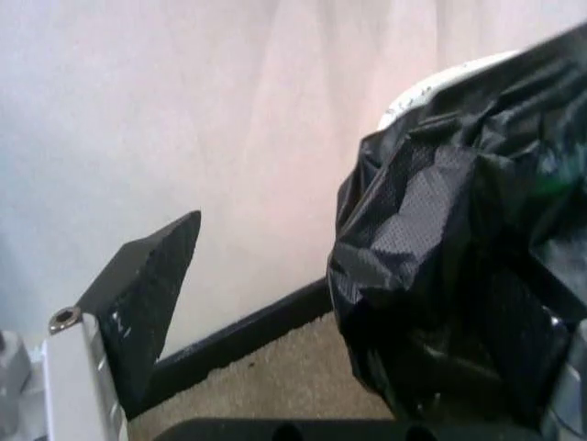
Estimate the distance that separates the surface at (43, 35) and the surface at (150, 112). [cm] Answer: Around 9.1 centimetres, point to point.
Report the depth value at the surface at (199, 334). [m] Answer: The surface at (199, 334) sits about 0.422 metres away.
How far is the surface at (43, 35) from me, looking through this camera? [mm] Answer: Around 248 millimetres.
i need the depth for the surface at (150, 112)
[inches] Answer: 11.7 inches, roughly.
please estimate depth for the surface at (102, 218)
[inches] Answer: About 12.5 inches.
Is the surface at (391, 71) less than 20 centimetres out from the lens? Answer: No.
